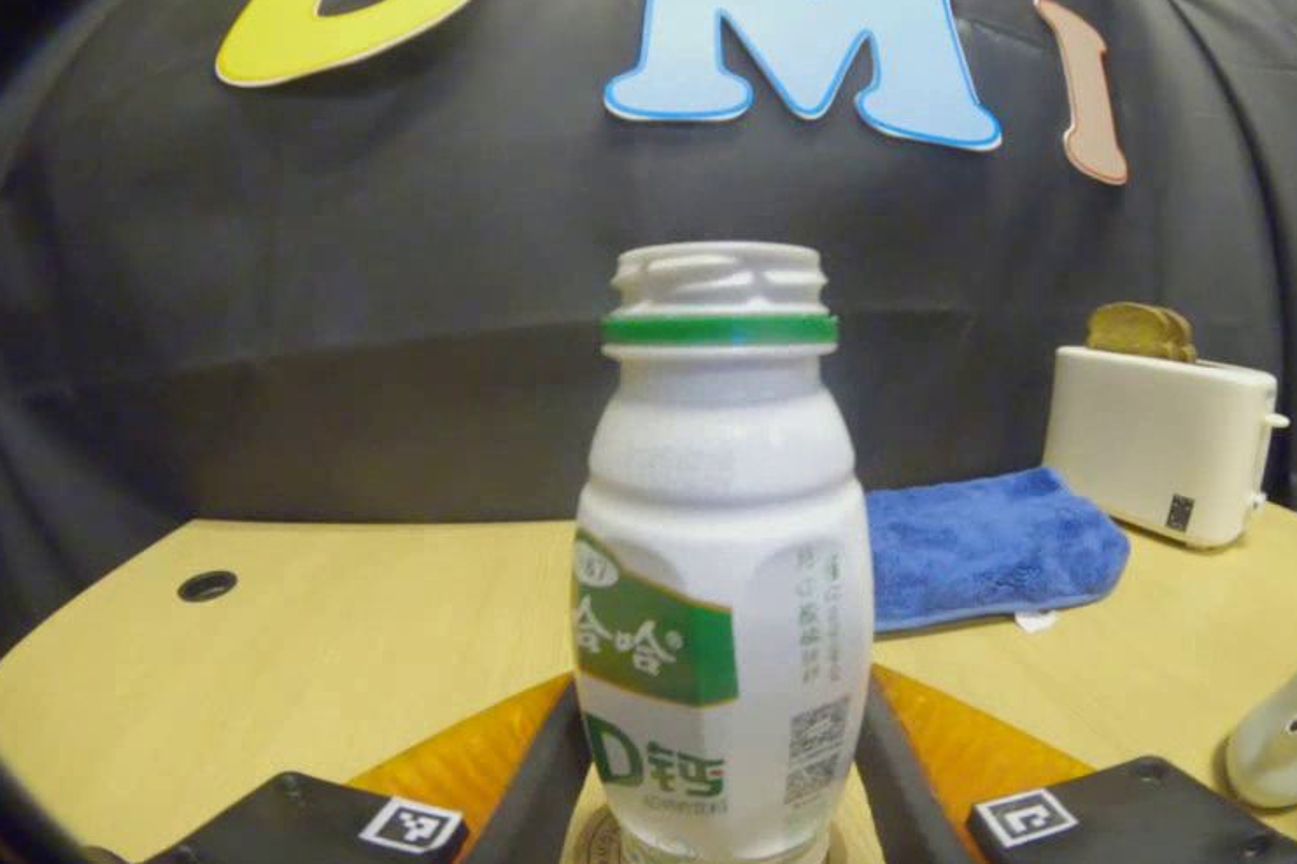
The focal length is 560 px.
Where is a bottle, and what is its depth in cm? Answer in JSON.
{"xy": [724, 577], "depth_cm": 7.9}
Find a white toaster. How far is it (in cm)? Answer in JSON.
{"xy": [1161, 423], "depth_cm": 36.2}
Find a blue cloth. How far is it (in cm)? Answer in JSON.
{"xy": [996, 545], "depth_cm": 30.7}
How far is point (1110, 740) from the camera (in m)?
0.165
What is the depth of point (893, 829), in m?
0.077
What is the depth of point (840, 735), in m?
0.096
